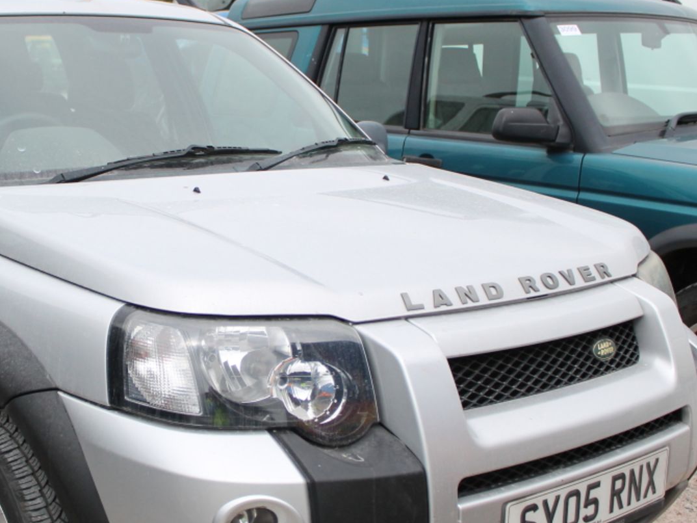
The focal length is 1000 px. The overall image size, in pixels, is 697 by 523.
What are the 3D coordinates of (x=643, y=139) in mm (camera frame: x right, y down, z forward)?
(1282, -529, 4578)

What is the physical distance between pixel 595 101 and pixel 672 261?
819mm

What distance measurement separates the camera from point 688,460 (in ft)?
8.08

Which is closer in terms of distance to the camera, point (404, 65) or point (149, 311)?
point (149, 311)

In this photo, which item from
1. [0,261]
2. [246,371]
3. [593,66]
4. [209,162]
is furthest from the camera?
[593,66]

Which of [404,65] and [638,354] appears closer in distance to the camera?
[638,354]

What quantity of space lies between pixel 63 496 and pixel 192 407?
0.34 meters

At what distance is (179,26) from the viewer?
3.50m

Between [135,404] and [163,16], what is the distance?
199cm

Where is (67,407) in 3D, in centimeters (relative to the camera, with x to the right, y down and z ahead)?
(-56, 29, 194)

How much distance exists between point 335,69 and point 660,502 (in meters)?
3.58

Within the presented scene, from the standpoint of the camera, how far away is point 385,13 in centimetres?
528

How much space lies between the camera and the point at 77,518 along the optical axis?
1.91 metres

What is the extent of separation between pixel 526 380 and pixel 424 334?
1.01 feet

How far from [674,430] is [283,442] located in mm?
1039

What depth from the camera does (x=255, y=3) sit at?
19.9 ft

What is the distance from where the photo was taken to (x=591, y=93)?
463 centimetres

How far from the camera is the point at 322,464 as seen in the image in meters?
1.85

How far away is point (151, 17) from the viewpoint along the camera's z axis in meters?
3.42

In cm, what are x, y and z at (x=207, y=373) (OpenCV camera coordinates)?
(-27, 21, 187)

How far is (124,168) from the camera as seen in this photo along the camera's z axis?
9.06 ft

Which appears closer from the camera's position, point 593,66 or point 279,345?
point 279,345

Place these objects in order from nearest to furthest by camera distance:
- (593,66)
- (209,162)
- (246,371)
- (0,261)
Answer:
(246,371)
(0,261)
(209,162)
(593,66)
